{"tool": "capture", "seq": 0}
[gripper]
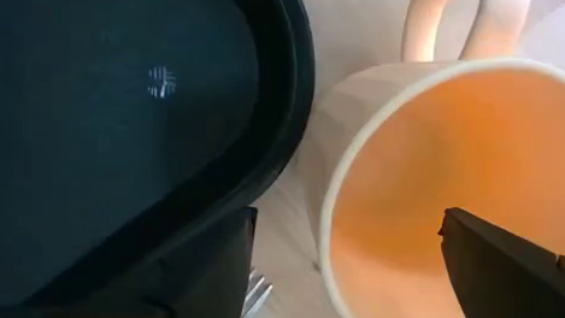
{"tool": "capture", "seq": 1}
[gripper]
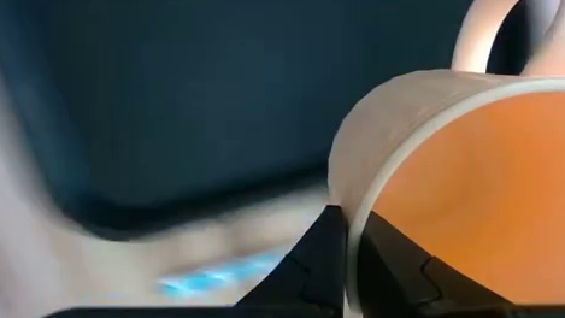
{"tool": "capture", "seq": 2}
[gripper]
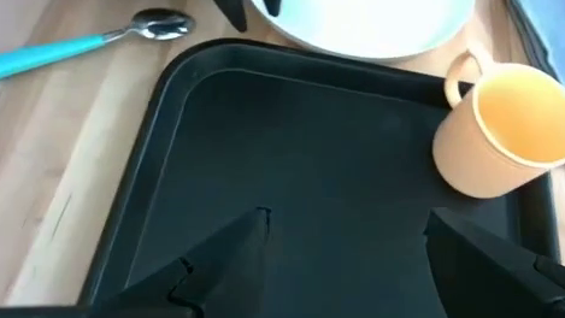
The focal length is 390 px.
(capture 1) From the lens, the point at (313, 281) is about 6.5cm away.
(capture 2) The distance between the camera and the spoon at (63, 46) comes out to 36.4cm.
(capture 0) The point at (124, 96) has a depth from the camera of 16.8cm.
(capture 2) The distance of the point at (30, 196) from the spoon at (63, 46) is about 13.6cm.
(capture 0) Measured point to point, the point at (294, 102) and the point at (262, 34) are 3.1cm apart.
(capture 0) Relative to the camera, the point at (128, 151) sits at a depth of 17.3cm.
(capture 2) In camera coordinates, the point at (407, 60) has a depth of 39.1cm.
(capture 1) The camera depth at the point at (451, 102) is 8.4cm.
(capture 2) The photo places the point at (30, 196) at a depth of 32.2cm.
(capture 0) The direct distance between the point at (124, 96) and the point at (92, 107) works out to 1.4cm.
